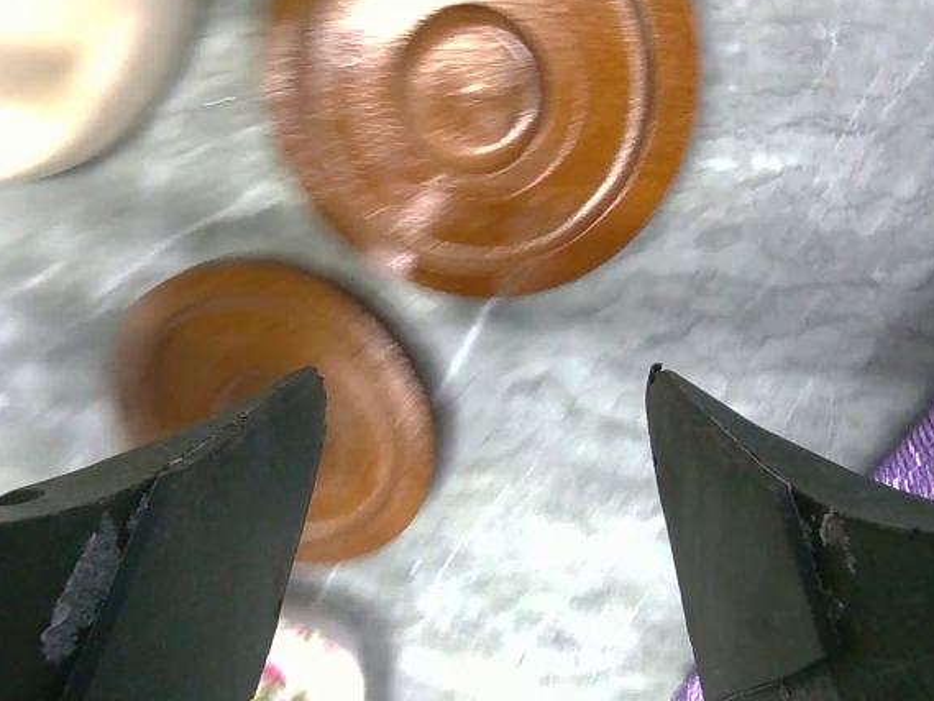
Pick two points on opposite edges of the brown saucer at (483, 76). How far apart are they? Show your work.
Actual size ≈ 11.0 cm
Opposite edges: (271, 105), (695, 105)
Apparent size = 695 − 271 = 424 px
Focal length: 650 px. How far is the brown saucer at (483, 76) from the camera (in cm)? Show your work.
Distance from the camera = focal length × actual size ÷ apparent size = 650 × 11.0 ÷ 424 = 16.9 cm
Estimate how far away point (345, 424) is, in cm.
20.0
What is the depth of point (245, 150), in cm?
18.4
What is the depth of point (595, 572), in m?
0.217
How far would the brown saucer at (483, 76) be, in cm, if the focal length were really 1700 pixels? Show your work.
Distance from the camera = focal length × actual size ÷ apparent size = 1700 × 11.0 ÷ 424 = 44.1 cm
